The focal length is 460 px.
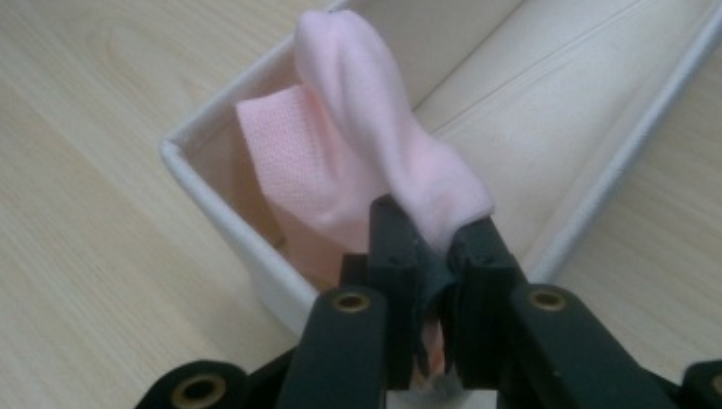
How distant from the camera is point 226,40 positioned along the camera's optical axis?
11.16 inches

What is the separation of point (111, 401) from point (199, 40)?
0.206 metres

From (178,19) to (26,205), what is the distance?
0.143 meters

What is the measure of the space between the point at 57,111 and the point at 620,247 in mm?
313

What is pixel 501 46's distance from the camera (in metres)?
0.248

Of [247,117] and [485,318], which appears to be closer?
[485,318]

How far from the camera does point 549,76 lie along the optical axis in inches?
9.32

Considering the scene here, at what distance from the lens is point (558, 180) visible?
0.686 feet

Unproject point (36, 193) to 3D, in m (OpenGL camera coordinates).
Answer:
(-0.167, 0.006, -0.241)

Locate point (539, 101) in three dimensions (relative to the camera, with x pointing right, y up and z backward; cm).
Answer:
(9.3, 5.4, -23.0)

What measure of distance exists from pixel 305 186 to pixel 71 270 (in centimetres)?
16.3

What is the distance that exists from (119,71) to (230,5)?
8.1cm

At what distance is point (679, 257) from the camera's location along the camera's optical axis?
21.1 centimetres

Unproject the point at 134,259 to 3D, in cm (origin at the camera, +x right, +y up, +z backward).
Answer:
(-10.7, -2.6, -21.9)

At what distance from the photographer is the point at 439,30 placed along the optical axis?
0.203 meters

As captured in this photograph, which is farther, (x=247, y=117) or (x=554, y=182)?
(x=554, y=182)

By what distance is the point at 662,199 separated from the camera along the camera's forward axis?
226 millimetres

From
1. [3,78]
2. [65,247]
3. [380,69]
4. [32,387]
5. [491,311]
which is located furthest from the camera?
[3,78]

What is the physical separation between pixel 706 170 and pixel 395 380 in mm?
241

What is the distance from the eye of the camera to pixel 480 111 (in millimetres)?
229

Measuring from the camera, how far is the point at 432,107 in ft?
0.761

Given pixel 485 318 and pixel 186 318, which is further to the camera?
pixel 186 318

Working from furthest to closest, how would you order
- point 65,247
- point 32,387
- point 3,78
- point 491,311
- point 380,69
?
point 3,78, point 65,247, point 32,387, point 380,69, point 491,311
